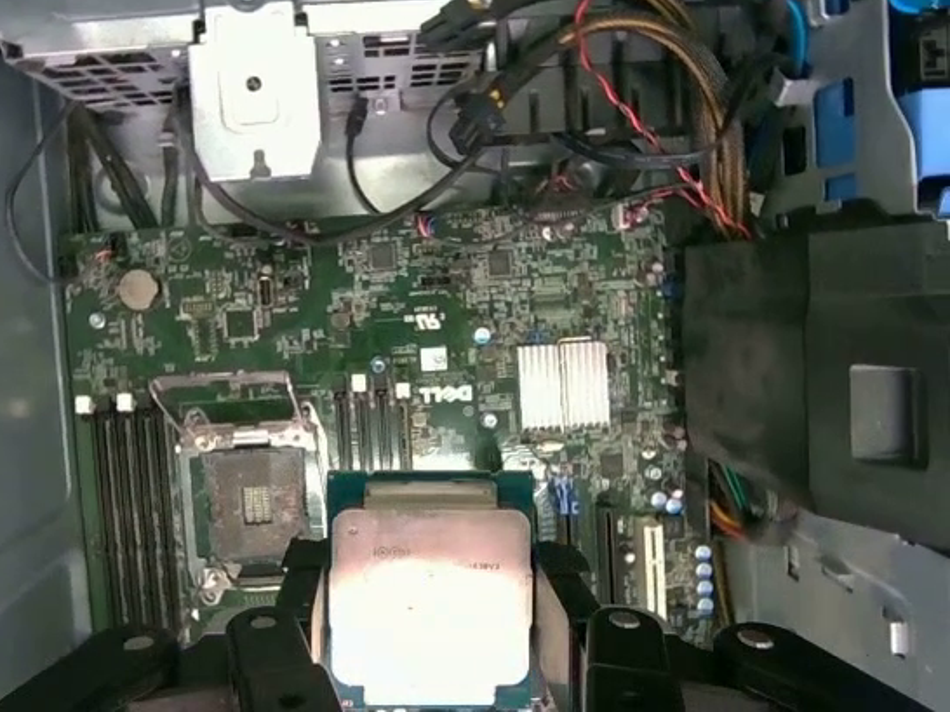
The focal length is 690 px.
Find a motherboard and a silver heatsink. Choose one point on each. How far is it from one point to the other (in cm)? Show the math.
Motherboard: pixel (488, 338), depth ≈ 34.7 cm
Silver heatsink: pixel (561, 376), depth ≈ 34.3 cm
Difference in the image plane ≈ 4.1 cm
Depth difference = 34.7 − 34.3 = 0.4 cm
Straight-line distance = √(difference in the image plane² + depth difference²) = √(4.1² + 0.4²) = 4.1 cm
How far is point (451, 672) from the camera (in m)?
0.14
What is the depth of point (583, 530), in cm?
35.0
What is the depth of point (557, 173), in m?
0.33
